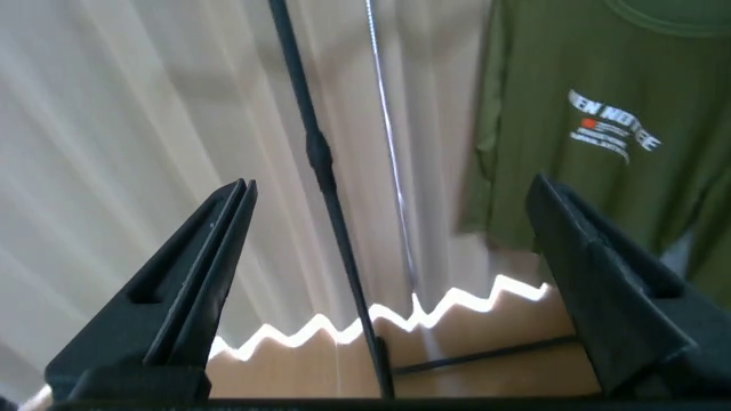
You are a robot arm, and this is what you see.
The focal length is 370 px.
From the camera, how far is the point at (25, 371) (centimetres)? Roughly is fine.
Approximately 122 centimetres
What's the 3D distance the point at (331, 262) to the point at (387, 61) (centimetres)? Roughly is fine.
Approximately 54 centimetres
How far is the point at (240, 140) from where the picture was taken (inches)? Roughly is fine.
Approximately 29 inches
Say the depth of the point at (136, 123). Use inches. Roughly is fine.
Approximately 28 inches
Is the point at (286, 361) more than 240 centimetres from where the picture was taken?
No
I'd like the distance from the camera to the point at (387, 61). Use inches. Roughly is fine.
Approximately 26 inches
